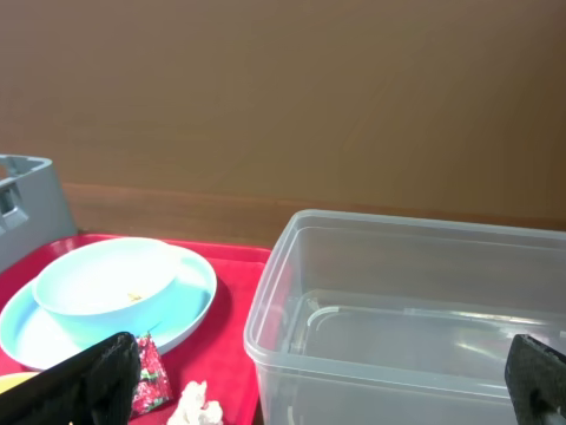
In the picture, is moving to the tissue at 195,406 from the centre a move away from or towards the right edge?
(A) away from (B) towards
A
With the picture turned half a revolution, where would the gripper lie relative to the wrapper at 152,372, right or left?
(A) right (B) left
B
